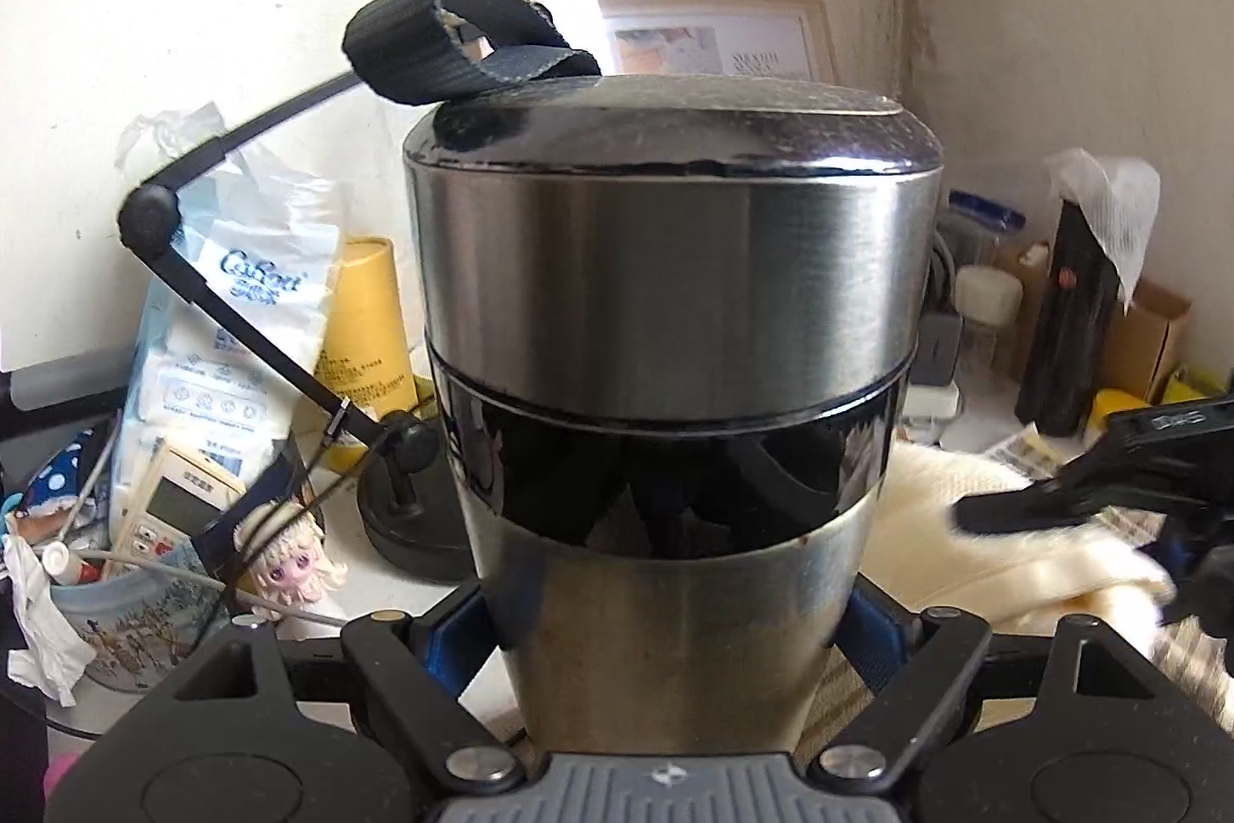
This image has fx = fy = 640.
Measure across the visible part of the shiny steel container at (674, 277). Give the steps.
True size: about 5.8 cm
Opposite edges: (444, 414), (893, 414)
Size in pixels = 893 - 444 = 449 px
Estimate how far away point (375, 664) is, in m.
0.077
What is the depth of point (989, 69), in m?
0.580
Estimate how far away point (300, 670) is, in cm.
8.0
